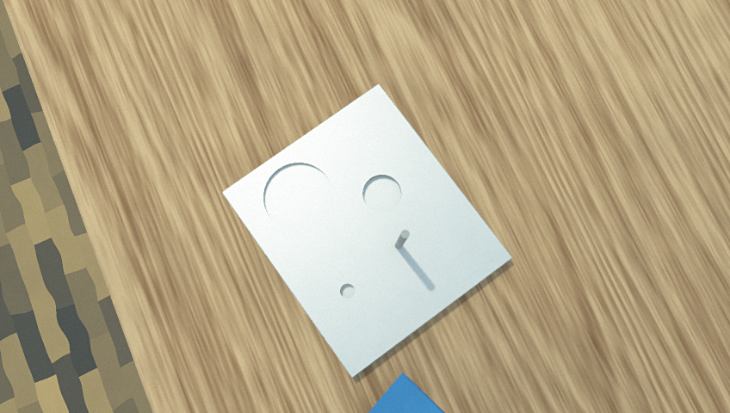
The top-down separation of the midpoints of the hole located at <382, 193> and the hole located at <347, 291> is 6 centimeters.
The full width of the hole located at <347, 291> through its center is 1 centimeter.
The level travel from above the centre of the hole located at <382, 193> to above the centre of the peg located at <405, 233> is 3 centimeters.
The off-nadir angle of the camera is 10°.
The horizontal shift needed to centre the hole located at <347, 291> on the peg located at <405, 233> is 4 centimeters.
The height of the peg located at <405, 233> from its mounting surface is 6 centimeters.
